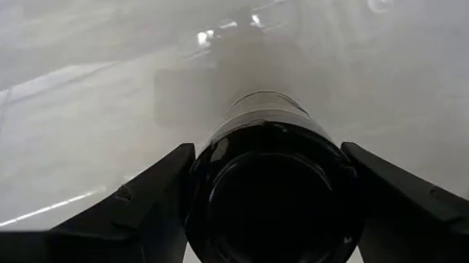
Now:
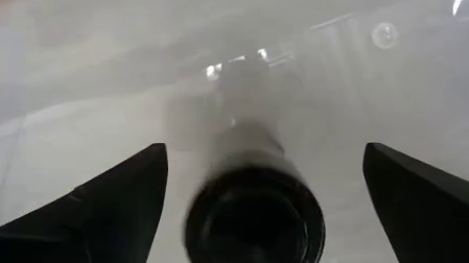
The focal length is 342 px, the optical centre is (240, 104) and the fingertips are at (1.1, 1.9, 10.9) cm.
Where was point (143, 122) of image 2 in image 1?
[133, 91]
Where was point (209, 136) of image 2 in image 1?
[202, 105]
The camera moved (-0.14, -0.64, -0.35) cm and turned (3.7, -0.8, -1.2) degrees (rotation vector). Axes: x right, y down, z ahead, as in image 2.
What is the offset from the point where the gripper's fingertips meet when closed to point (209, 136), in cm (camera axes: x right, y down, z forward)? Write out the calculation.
In image 1: (202, 105)
Lens distortion: small, but the shift is too small to rely on once the turn is undone
Depth by eye ~ 21.2 cm
Right of the camera = (x - centre x) * depth / focal length = (209 - 240) * 21.2 / 342 = -1.9 cm
Down from the camera = (y - centre y) * depth / focal length = (136 - 104) * 21.2 / 342 = 2.0 cm
From the fingertips = (right, down, depth) - fingertips = (-1.9, 2.0, 21.2) - (1.1, 1.9, 10.9) = (-3.0, 0.1, 10.3) cm
If I closed now, would that point be between the fingertips? no
